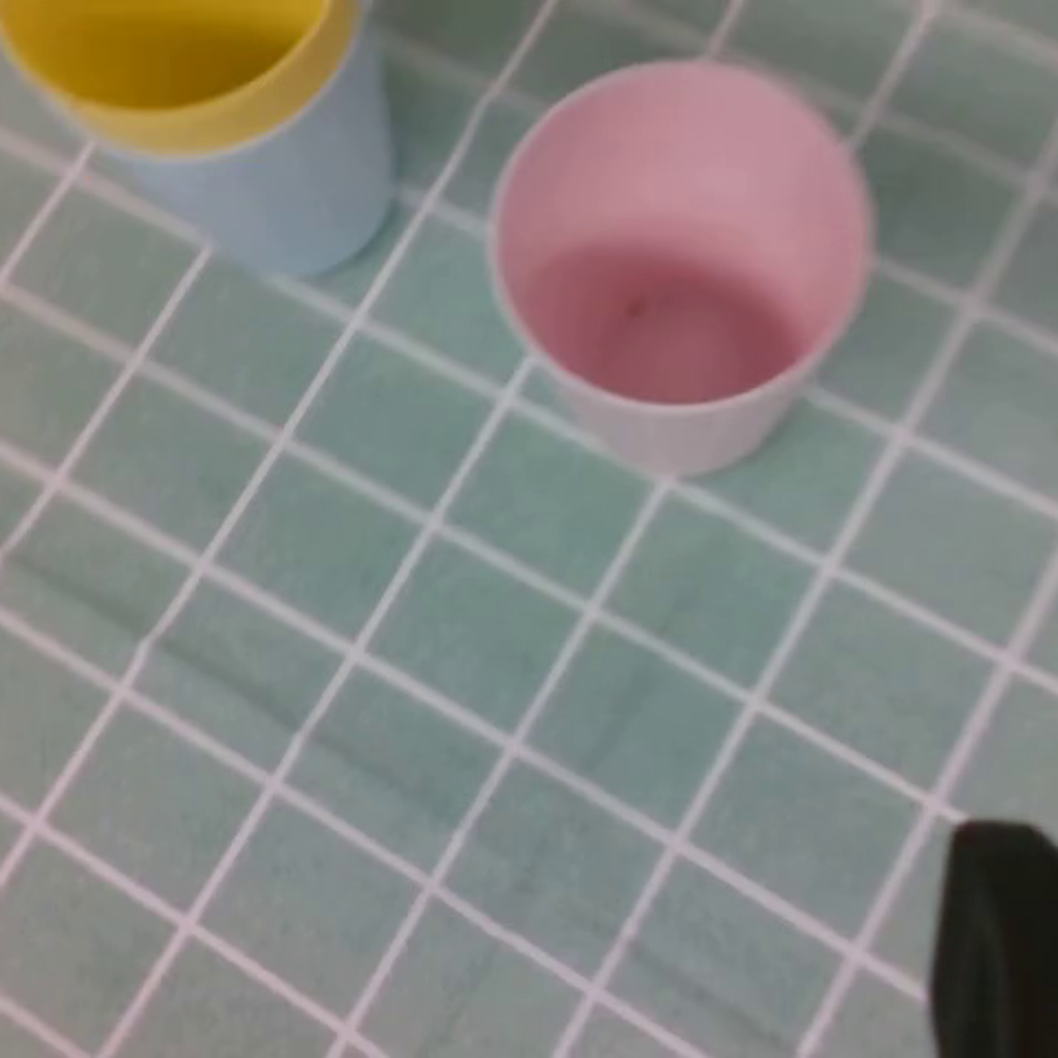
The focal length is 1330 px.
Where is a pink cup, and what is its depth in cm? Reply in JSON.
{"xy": [684, 241], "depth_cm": 35.5}
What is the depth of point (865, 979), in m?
0.338
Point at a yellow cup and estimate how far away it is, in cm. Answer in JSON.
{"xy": [175, 78], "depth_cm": 35.0}
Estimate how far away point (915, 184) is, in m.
0.389
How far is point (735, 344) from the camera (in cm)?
37.4
